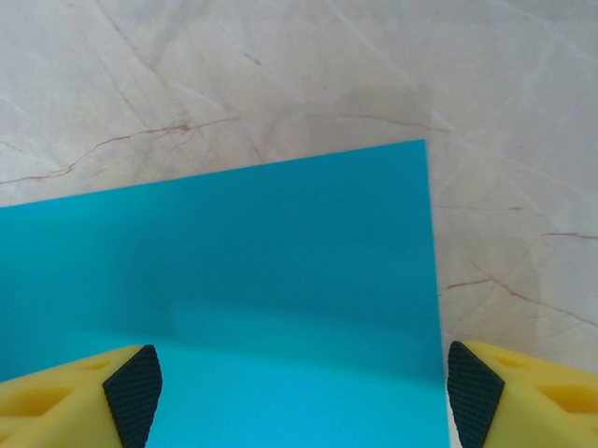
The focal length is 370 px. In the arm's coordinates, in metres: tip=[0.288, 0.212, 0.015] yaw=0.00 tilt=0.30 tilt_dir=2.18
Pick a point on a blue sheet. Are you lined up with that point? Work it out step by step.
Blue sheet: at (277, 282)
Spot straight below the gripper: (304, 349)
Gap right in the image: about -0.007 m
Gap up in the image: about 0.019 m
Image right, in the arm's axes = (cos(yaw), sin(yaw)) = (cos(0.00), sin(0.00)) = (1.000, 0.000)
Image up, in the arm's axes = (-sin(yaw), cos(yaw)) = (0.000, 1.000)
Move = gap right * image right + gap up * image up = -0.007 * (1.000, 0.000) + 0.019 * (0.000, 1.000) = (-0.007, 0.019) m
New position = tip + move = (0.288, 0.212) + (-0.007, 0.019) = (0.281, 0.231) m
Length of the move = sqrt((-0.007)^2 + 0.019^2) = 0.02025 m
Lined up (within 0.02 m)? 0.02025 >= 0.02, so no
